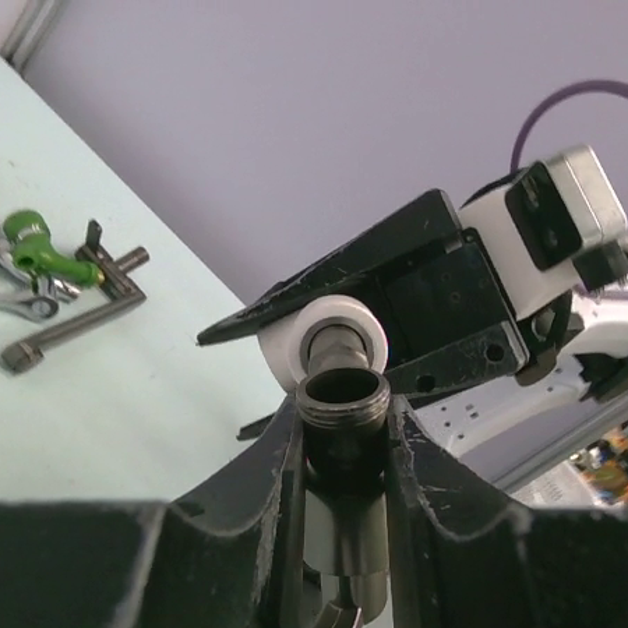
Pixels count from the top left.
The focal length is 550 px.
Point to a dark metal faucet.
(344, 419)
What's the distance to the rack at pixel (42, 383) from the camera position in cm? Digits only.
Not found
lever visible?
Yes
